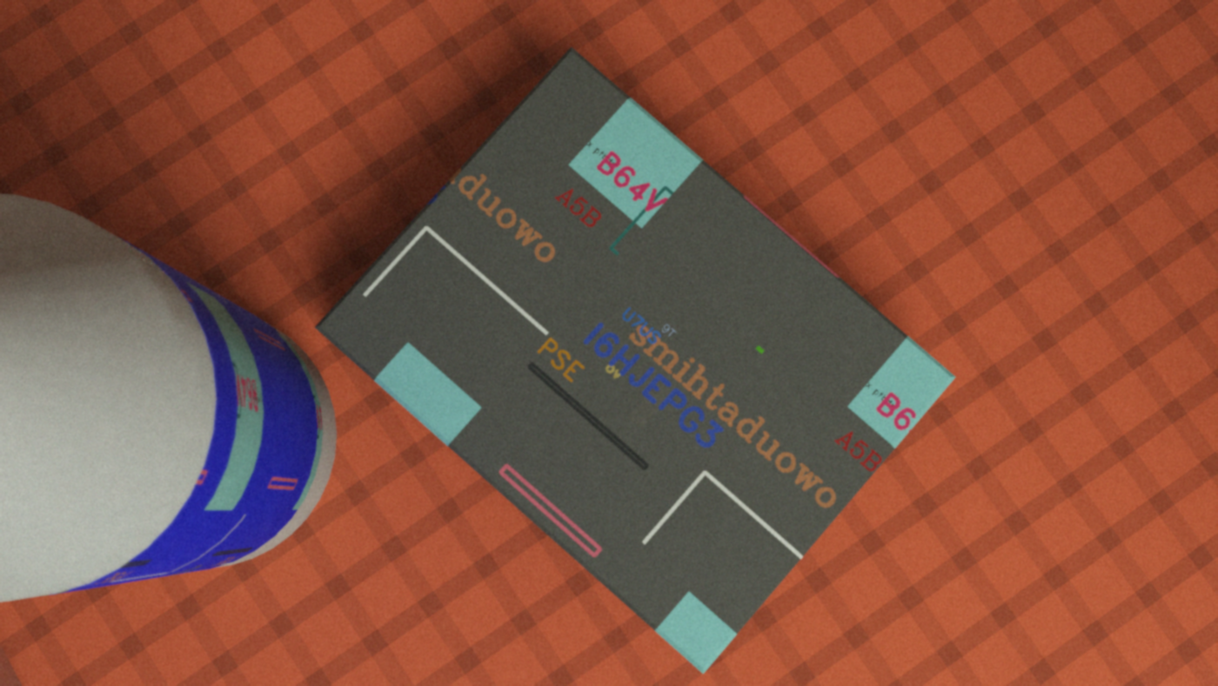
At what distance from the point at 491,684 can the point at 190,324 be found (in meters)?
0.12

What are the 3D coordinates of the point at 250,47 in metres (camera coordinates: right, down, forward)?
(-0.074, -0.061, 0.286)

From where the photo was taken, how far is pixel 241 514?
0.722ft

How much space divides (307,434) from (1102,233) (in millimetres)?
163

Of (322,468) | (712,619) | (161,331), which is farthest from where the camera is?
(322,468)

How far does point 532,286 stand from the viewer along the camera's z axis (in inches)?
9.96

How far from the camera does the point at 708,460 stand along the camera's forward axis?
0.820 ft

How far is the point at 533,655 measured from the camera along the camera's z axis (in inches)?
10.73

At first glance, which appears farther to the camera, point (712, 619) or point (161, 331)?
point (712, 619)

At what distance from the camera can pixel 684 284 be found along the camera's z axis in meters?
0.25

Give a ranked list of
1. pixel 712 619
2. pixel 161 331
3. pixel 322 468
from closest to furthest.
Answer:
1. pixel 161 331
2. pixel 712 619
3. pixel 322 468

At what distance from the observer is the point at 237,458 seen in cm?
20.2

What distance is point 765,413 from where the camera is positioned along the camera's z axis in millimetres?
251

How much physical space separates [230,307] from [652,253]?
0.08 metres

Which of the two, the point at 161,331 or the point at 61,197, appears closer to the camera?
the point at 161,331

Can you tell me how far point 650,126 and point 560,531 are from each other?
0.08 metres

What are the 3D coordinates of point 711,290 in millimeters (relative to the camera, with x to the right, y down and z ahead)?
(19, -10, 253)

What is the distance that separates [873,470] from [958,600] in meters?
0.04

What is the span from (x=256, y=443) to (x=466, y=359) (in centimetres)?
5.0

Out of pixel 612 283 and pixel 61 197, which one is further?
pixel 61 197

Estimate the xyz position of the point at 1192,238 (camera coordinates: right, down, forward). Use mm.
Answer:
(119, -21, 284)

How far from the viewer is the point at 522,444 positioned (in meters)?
0.25

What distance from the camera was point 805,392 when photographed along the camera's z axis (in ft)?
0.82
